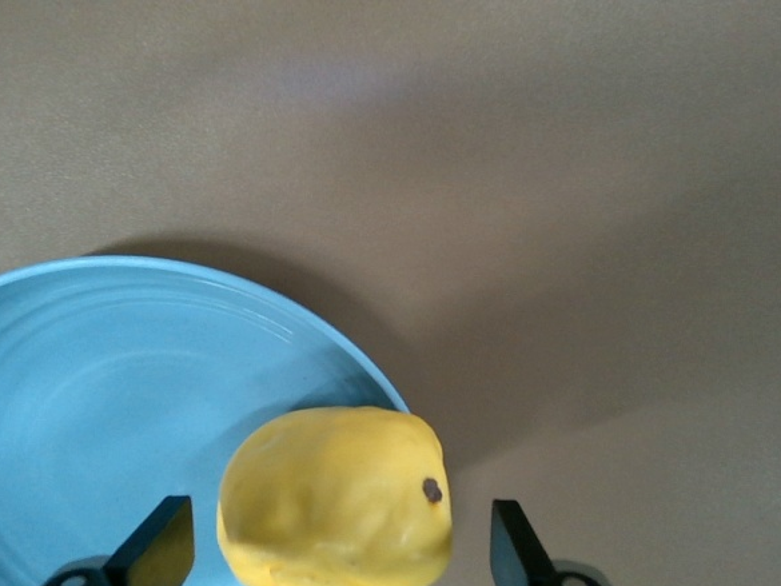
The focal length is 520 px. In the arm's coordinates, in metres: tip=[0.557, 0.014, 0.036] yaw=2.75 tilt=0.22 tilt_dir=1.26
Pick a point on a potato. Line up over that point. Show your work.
Potato: at (337, 511)
Going straight down, the gripper lands at: (347, 510)
Offset right in the image ≈ -0.002 m
Offset up in the image ≈ 0.018 m
Image right, in the arm's axes = (cos(yaw), sin(yaw)) = (cos(2.75), sin(2.75)) = (-0.924, 0.382)
Image up, in the arm's axes = (-sin(yaw), cos(yaw)) = (-0.382, -0.924)
Move = offset right * image right + offset up * image up = -0.002 * (-0.924, 0.382) + 0.018 * (-0.382, -0.924) = (-0.005, -0.017) m
New position = tip + move = (0.557, 0.014) + (-0.005, -0.017) = (0.552, -0.003) m
Distance to move = sqrt((-0.005)^2 + (-0.017)^2) = 0.018 m
Lined up already (within 0.02 m)? 0.018 < 0.02, so yes
